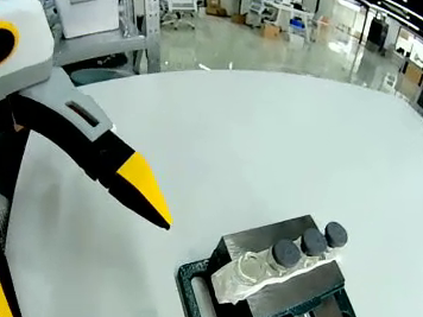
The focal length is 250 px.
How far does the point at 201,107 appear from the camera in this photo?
365 mm

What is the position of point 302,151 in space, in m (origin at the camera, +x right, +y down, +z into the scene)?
(0.122, -0.013, 0.322)

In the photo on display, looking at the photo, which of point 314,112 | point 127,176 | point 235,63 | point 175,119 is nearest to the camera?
point 127,176

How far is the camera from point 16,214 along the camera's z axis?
188 mm

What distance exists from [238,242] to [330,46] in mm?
5259

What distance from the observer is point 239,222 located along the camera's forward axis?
221 millimetres

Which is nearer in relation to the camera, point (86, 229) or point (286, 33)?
point (86, 229)

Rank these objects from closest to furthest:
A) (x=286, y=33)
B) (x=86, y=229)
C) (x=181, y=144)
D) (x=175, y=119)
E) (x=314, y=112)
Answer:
(x=86, y=229), (x=181, y=144), (x=175, y=119), (x=314, y=112), (x=286, y=33)

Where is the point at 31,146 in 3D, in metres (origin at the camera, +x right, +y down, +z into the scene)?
(-0.231, -0.026, 0.267)

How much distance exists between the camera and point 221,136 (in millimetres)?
315

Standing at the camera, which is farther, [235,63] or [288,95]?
[235,63]

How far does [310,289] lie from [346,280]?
87mm

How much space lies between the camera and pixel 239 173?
0.884ft

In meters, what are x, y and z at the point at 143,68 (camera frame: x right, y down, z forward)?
(-0.375, -0.549, 1.387)

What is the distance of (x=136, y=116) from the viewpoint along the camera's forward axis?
0.330 m

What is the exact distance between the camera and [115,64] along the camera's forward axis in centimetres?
136.9

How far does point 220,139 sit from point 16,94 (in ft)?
0.759

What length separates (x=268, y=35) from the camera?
380.7 cm

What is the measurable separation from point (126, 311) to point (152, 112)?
10.42 inches

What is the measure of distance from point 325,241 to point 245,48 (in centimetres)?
349.0

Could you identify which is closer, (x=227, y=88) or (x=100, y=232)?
(x=100, y=232)

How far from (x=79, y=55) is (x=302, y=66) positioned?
9.559ft

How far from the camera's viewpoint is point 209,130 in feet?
1.061
